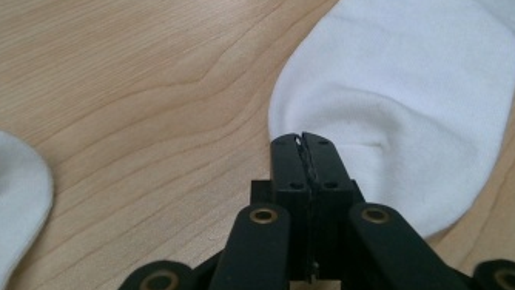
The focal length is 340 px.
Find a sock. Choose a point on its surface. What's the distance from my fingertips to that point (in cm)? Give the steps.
Where the fingertips would meet: pixel (294, 162), depth ≈ 11.2 cm
Sock: pixel (397, 85), depth ≈ 10.9 cm
Ahead = object depth - fingertip depth = 10.9 - 11.2 = -0.3 cm
Right of the fingertips ≈ 3.4 cm
Down from the fingertips ≈ -2.5 cm
Straight-line distance = sqrt(ahead^2 + right^2 + down^2) = sqrt((-0.3)^2 + 3.4^2 + (-2.5)^2) = 4.2 cm
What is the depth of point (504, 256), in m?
0.099
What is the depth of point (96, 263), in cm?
9.9
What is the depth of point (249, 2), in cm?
15.8
